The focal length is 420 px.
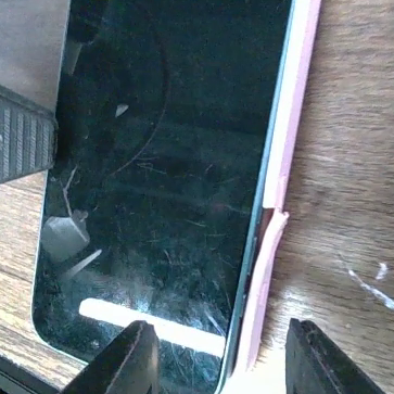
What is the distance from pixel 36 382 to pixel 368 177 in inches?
6.68

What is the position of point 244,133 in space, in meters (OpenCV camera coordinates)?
(0.012, -0.016, 0.109)

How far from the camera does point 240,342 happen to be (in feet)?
0.380

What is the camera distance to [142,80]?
124 mm

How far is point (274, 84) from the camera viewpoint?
105 mm

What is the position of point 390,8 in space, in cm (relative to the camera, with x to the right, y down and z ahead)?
(4.8, -4.7, 10.2)

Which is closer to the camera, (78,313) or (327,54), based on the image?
(327,54)

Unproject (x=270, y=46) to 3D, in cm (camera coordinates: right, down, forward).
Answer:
(1.8, -3.8, 10.5)

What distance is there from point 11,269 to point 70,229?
0.067 meters

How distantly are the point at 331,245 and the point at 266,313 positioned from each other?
29 mm

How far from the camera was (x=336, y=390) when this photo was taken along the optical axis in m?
0.063

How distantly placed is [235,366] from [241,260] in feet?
0.104

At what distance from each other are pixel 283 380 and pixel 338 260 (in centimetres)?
4.1

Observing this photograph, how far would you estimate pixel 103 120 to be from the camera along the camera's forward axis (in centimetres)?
13.2

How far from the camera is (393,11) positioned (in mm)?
102

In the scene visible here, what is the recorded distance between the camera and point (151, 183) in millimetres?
124

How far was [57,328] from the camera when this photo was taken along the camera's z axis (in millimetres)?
146

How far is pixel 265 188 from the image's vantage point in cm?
10.8

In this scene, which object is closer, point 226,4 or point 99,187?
point 226,4

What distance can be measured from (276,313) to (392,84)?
7.1 centimetres
